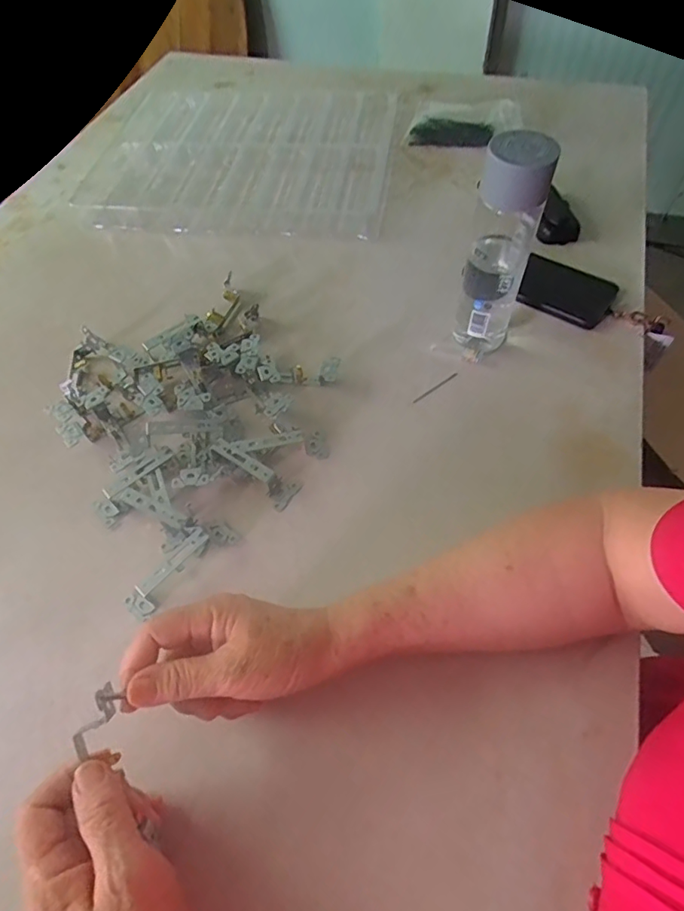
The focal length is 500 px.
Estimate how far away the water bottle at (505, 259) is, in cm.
46.4
